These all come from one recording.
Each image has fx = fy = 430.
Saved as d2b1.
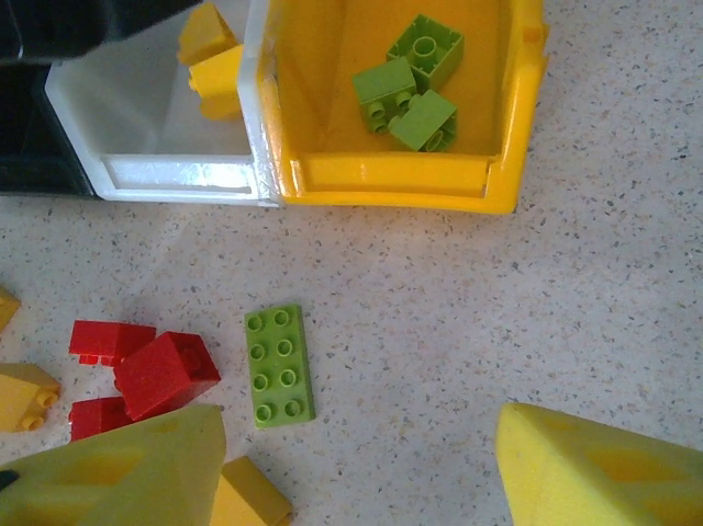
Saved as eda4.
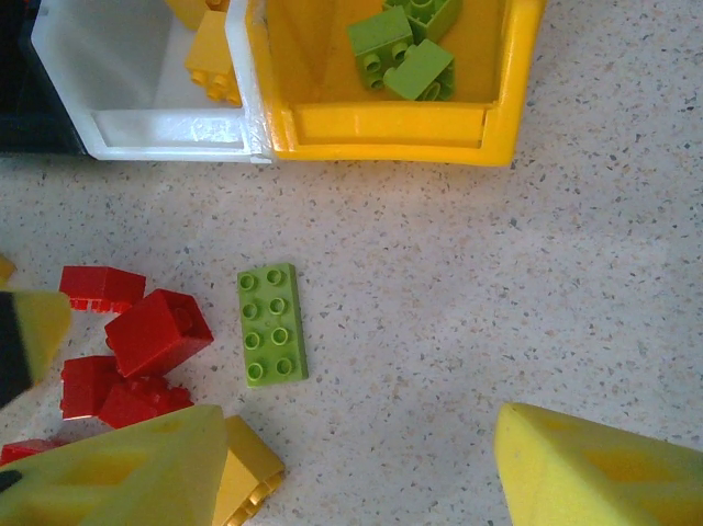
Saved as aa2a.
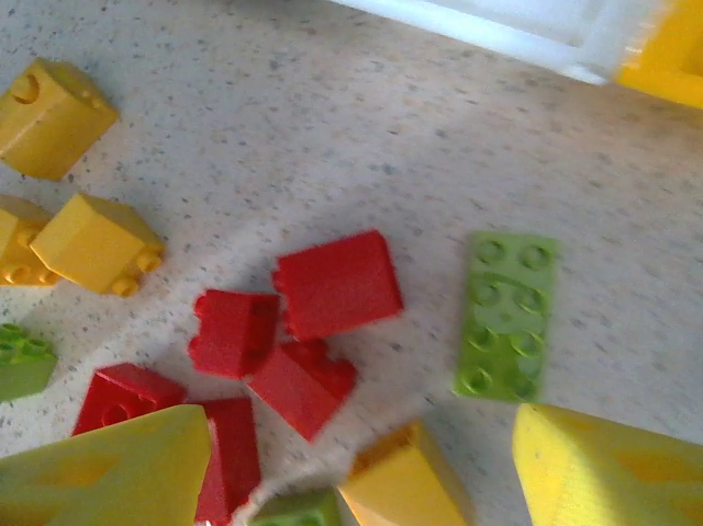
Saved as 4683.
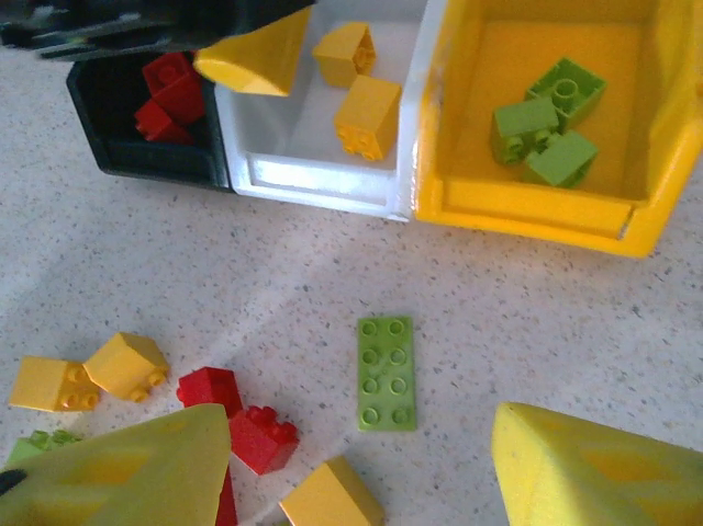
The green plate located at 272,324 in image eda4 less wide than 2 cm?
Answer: no
